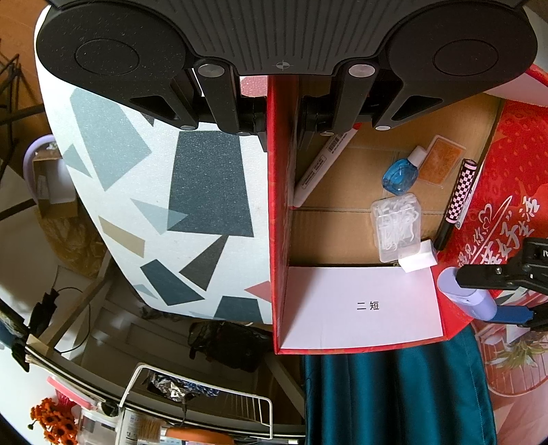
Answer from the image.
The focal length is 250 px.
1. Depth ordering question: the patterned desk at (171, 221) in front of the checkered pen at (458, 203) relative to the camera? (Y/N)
N
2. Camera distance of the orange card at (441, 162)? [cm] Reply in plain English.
The depth of the orange card at (441, 162) is 23.1 cm.
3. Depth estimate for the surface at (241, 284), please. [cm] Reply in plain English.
The depth at the surface at (241, 284) is 39.7 cm.
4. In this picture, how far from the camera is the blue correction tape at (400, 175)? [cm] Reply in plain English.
In this image, the depth of the blue correction tape at (400, 175) is roughly 23.5 cm.
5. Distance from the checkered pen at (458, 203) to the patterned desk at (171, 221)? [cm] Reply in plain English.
A straight line from the patterned desk at (171, 221) to the checkered pen at (458, 203) would be 35.7 cm long.
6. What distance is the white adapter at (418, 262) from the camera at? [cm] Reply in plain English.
The white adapter at (418, 262) has a depth from the camera of 29.4 cm.
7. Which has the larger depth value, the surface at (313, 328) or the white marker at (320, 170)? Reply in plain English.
In terms of distance to the camera, between the surface at (313, 328) and the white marker at (320, 170) the larger belongs to the surface at (313, 328).
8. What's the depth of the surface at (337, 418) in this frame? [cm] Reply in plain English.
The range from the camera to the surface at (337, 418) is 43.6 cm.
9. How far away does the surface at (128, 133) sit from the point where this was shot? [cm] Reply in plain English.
The estimated depth of the surface at (128, 133) from the camera is 23.4 cm.
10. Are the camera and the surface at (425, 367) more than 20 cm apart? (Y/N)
Y
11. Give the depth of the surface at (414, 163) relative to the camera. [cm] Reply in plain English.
The distance between the lens and the surface at (414, 163) is 22.6 cm.
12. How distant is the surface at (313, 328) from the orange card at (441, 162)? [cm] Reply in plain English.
The real-world distance between the orange card at (441, 162) and the surface at (313, 328) is approximately 23.5 cm.
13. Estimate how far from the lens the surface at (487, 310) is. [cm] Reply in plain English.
From the viewpoint of this photo, the surface at (487, 310) is 16.6 cm away.
